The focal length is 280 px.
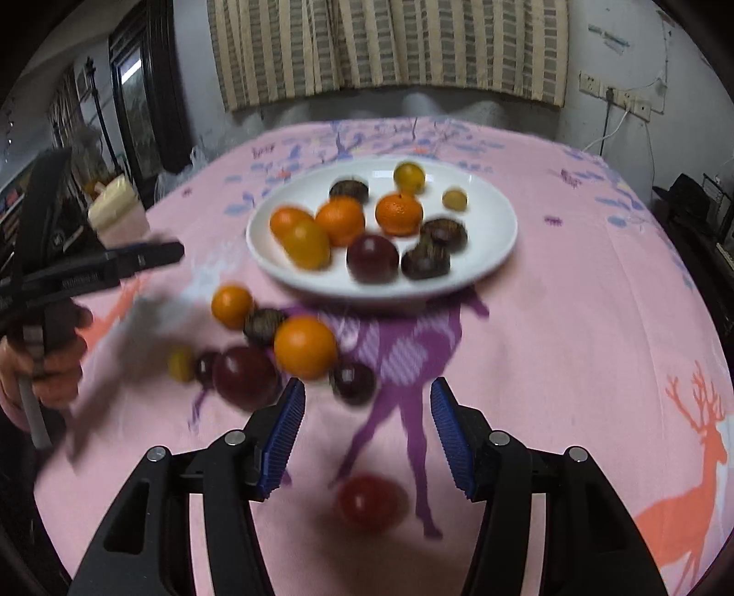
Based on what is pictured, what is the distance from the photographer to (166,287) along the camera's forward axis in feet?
0.832

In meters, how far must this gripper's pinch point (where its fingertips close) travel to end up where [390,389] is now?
0.038

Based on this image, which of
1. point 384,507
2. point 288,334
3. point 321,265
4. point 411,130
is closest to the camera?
point 384,507

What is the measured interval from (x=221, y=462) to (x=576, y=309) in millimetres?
243

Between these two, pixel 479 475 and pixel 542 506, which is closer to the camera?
pixel 479 475

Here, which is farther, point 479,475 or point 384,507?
point 384,507

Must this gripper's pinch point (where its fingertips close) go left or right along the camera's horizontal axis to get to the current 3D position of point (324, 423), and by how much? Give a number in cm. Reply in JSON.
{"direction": "left", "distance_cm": 2.7}

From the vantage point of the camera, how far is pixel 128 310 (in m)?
0.238

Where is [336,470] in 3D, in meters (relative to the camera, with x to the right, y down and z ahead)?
(-0.017, 0.085, 0.135)

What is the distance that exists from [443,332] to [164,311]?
0.259m

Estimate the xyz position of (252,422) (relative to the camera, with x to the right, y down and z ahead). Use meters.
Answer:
(-0.039, 0.037, 0.084)

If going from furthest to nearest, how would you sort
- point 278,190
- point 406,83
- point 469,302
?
1. point 406,83
2. point 278,190
3. point 469,302

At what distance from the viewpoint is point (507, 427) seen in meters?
0.138

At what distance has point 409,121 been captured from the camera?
541mm

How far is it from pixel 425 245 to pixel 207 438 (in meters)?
0.203

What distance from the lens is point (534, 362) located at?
0.161 meters

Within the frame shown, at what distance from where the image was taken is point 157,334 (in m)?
0.210

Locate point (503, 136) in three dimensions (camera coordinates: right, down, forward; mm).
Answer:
(296, -388, 484)

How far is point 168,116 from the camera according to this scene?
36.99 inches

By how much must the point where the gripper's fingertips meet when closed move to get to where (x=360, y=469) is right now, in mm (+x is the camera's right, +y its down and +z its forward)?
(-6, 47, 5)

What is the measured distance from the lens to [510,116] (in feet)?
2.481

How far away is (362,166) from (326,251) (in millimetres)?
184

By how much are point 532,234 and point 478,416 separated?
0.784ft

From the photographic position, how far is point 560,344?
0.166 m

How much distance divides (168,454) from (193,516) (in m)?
0.104

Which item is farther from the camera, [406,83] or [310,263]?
[406,83]

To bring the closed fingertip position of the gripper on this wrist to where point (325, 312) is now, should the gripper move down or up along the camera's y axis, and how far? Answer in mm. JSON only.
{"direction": "up", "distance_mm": 37}
